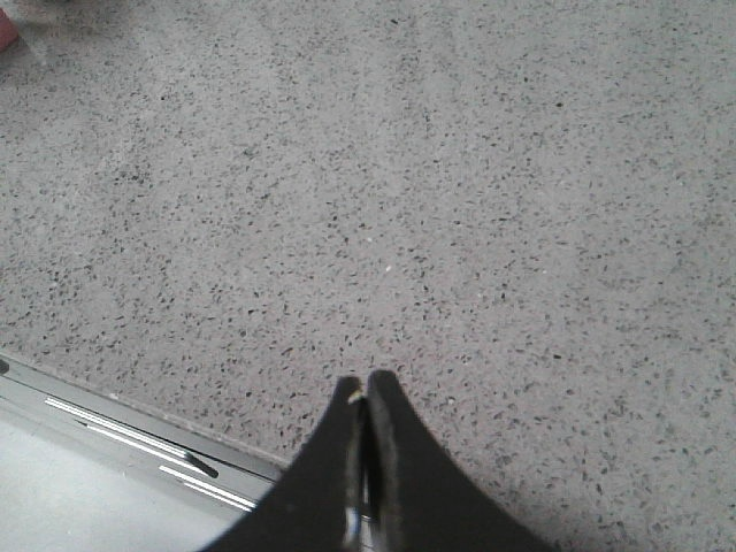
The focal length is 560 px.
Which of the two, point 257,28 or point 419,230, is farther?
point 257,28

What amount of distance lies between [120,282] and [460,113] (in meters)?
0.196

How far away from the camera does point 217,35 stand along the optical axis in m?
0.385

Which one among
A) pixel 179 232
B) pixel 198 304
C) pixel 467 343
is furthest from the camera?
pixel 179 232

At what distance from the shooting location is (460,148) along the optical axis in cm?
29.3

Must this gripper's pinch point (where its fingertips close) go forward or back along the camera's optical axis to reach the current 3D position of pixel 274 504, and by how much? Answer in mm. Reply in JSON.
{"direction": "back", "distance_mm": 46}

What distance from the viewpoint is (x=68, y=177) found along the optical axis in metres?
0.326

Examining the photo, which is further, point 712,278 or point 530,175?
point 530,175

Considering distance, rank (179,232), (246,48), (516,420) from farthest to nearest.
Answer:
(246,48) > (179,232) > (516,420)

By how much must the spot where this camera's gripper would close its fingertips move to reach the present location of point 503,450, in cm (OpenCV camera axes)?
(4.7, 3.6, 8.9)

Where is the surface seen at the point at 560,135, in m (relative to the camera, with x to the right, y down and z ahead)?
(0.099, -0.065, 0.288)

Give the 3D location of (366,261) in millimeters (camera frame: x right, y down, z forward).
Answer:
(1, -1, 262)

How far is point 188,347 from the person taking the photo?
0.250m

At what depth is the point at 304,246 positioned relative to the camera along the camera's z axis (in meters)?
0.272

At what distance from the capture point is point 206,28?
39.3 cm

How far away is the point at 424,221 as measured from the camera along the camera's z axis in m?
0.270

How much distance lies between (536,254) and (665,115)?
0.107 metres

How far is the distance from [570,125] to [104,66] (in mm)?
303

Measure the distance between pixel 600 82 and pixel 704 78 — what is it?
0.050 m

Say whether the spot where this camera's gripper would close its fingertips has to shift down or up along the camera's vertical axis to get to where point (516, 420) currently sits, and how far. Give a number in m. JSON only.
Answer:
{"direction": "down", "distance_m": 0.026}

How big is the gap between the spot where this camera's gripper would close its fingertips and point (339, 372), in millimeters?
117

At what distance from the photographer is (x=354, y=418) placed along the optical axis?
9.3 centimetres

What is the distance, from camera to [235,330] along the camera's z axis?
0.824 feet

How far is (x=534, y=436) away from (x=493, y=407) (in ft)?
0.056

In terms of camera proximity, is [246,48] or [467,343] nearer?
[467,343]

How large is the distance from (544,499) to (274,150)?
0.711 feet

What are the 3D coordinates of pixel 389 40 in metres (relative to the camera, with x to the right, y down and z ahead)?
(0.016, -0.138, 0.354)
